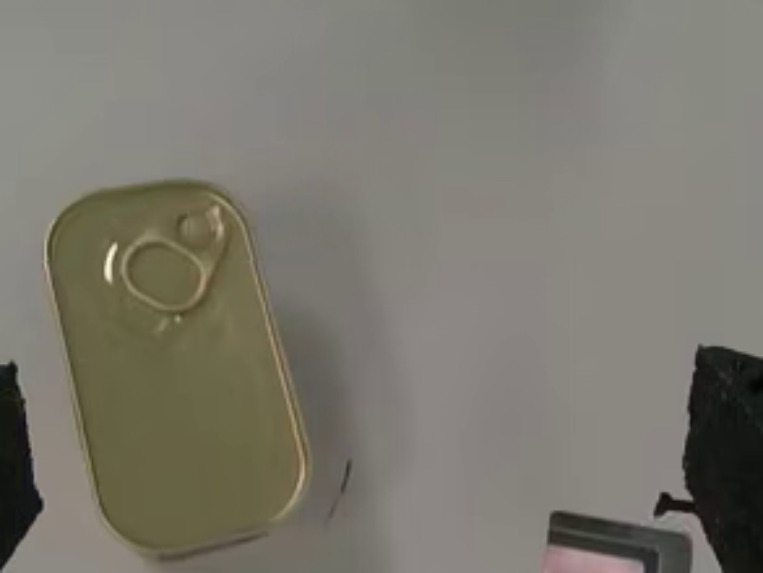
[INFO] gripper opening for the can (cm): 5.7
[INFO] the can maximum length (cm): 10.3
